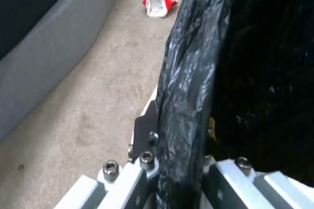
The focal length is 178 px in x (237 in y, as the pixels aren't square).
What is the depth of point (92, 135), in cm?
52.3
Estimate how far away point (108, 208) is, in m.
0.076
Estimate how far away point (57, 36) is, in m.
0.596
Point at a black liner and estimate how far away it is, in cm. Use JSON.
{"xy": [191, 93], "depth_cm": 9.3}
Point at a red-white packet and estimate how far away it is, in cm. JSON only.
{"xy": [157, 4], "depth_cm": 78.0}
